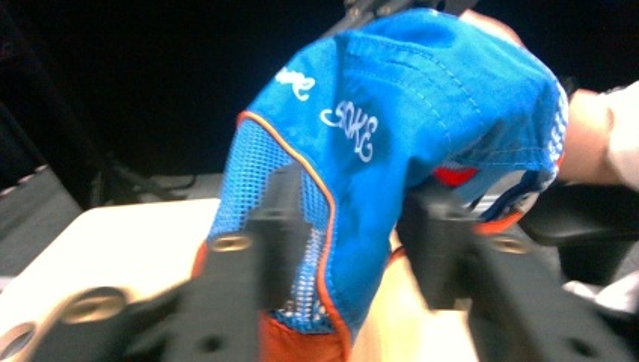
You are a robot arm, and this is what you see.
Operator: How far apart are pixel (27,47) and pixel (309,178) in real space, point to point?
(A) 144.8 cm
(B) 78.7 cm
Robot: (A) 144.8 cm
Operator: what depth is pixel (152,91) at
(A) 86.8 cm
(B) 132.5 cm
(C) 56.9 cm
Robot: (B) 132.5 cm
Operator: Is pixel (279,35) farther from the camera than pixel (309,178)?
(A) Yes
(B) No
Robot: (A) Yes
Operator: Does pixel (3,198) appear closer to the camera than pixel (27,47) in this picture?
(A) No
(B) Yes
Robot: (A) No
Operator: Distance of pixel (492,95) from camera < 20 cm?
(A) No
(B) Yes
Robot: (B) Yes
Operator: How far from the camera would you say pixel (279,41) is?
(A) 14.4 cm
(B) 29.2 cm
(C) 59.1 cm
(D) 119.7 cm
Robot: (D) 119.7 cm
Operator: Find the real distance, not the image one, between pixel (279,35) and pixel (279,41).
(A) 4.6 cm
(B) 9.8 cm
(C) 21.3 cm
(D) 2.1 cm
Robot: (D) 2.1 cm
